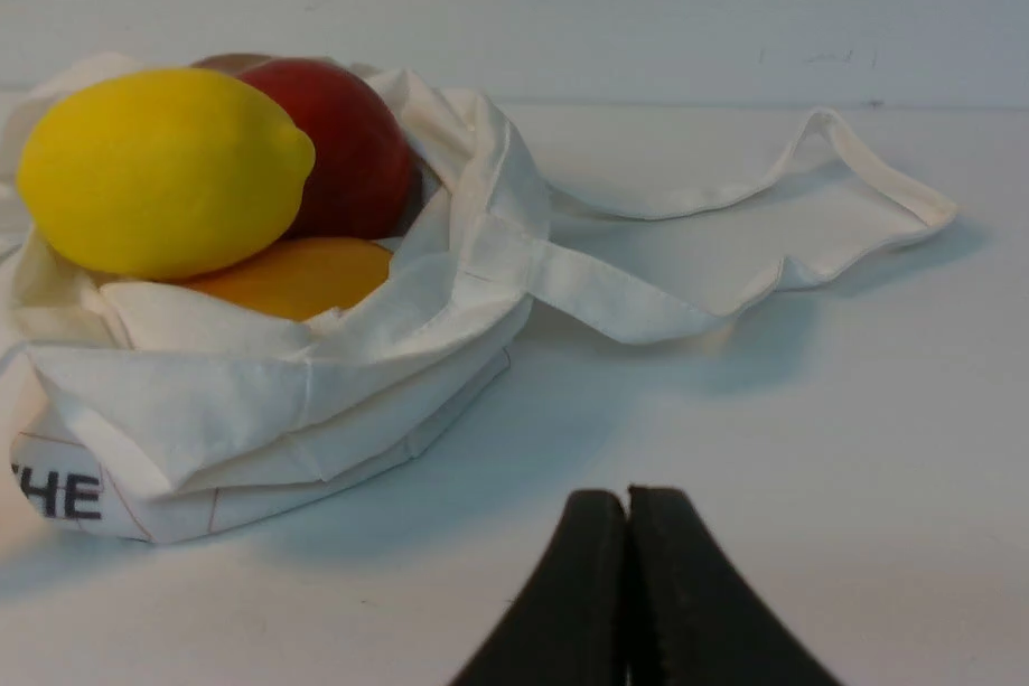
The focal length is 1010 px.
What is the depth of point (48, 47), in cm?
56.9
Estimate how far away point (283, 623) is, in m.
0.28
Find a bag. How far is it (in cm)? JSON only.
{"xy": [232, 410], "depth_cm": 22.7}
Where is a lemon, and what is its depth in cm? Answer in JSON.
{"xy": [167, 158], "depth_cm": 28.0}
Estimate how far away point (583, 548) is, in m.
0.10
